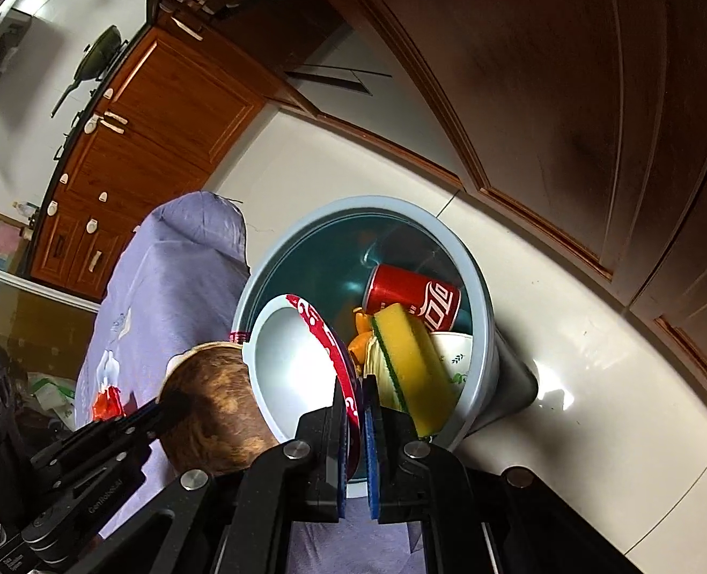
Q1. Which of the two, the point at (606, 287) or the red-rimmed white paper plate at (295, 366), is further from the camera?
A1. point at (606, 287)

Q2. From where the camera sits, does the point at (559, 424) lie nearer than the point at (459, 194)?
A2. Yes

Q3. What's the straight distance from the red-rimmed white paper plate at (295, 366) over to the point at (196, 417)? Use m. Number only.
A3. 0.116

